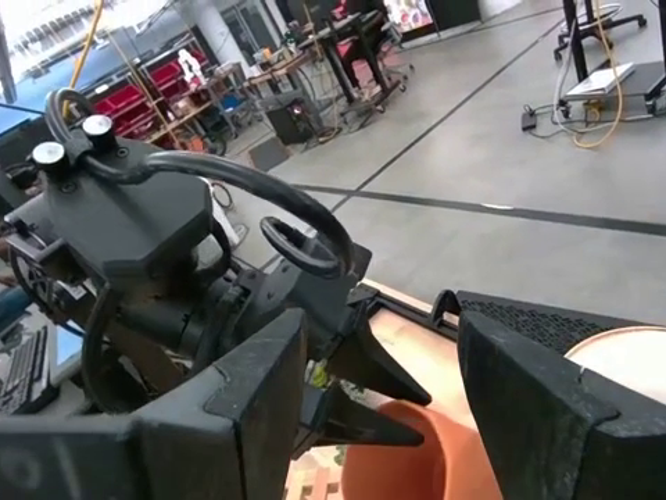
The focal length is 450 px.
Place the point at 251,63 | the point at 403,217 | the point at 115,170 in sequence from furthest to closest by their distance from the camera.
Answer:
the point at 251,63
the point at 403,217
the point at 115,170

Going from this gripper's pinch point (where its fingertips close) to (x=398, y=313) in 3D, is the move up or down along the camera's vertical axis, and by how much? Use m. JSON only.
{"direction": "down", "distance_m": 0.094}

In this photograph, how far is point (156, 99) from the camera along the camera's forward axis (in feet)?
16.463

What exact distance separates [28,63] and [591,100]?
5.150 metres

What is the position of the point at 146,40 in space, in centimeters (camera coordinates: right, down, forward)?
(-201.9, -226.1, 490.1)

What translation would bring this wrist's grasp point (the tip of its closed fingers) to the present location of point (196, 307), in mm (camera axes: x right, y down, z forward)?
(-89, 13, 148)

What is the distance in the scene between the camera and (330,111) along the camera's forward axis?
485.0 centimetres

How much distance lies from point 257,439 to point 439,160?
3267 millimetres

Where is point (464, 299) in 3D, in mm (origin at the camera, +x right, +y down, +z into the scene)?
(340, 128, 1166)

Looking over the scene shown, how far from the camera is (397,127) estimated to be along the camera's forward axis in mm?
4110

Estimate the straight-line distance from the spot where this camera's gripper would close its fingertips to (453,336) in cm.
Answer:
62.5

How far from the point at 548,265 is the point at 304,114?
3436 millimetres

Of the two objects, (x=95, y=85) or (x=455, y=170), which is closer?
(x=455, y=170)

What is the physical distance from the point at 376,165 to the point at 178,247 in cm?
348.2

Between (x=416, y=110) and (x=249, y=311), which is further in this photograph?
(x=416, y=110)

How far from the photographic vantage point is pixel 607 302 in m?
1.604

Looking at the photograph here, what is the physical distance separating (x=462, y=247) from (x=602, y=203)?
0.655 meters

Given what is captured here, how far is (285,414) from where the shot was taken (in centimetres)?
8.5

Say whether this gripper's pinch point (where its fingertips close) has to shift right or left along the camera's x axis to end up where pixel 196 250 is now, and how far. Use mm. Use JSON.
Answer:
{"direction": "left", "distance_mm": 78}

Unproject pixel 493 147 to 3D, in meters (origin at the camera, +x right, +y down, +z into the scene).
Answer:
(1.058, -0.671, 2.965)

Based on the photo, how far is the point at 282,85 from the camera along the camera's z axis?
4856 mm

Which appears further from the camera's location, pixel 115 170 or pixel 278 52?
pixel 278 52

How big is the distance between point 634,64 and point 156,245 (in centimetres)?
347.2

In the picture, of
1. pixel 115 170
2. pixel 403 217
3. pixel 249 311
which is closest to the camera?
pixel 115 170

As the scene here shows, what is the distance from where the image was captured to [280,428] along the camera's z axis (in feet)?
0.267

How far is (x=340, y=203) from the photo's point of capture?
11.028ft

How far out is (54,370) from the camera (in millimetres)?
1050
